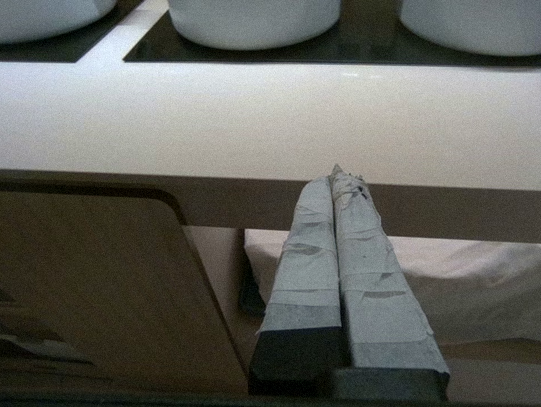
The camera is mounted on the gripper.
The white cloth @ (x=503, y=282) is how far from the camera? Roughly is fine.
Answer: 62 cm
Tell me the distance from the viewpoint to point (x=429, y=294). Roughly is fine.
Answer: 65 cm
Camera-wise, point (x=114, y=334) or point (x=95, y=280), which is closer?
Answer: Point (x=95, y=280)
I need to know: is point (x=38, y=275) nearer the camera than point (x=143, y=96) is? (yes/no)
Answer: No
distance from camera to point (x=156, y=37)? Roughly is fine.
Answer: 68 cm
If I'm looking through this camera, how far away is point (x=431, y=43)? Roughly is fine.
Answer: 59 cm
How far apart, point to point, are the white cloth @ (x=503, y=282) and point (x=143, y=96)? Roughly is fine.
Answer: 68 cm
